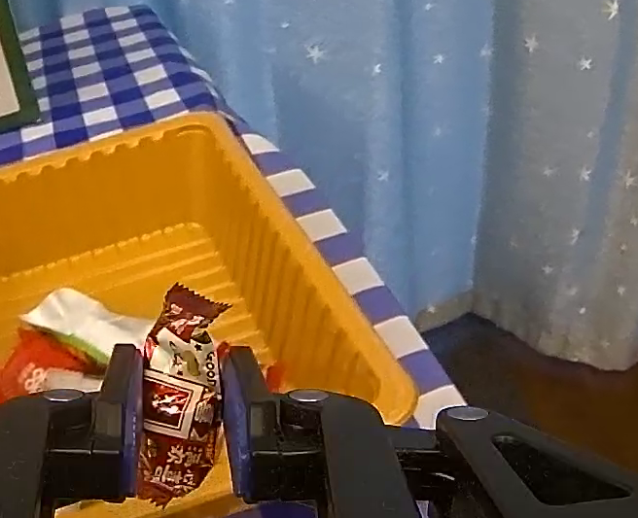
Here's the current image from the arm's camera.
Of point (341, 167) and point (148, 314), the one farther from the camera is point (341, 167).
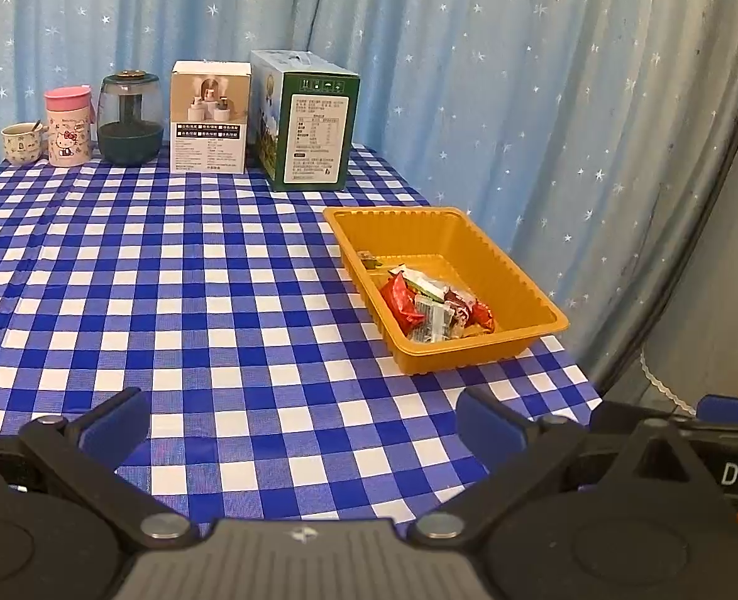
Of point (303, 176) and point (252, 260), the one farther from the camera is point (303, 176).
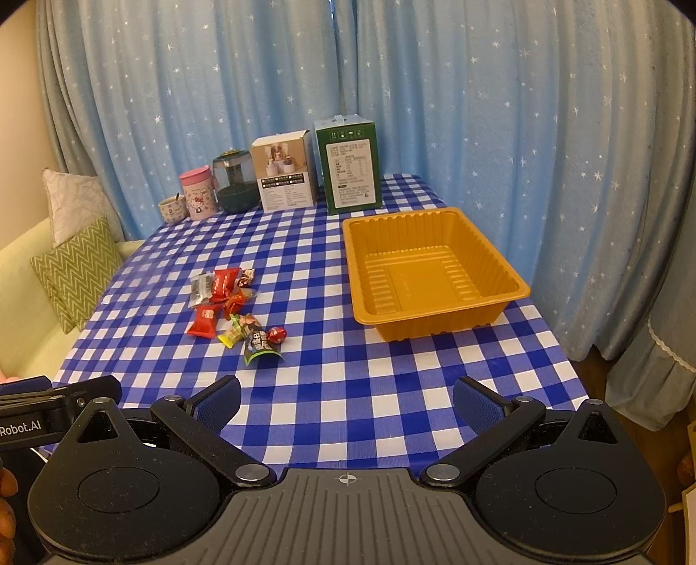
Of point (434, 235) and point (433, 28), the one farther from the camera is point (433, 28).
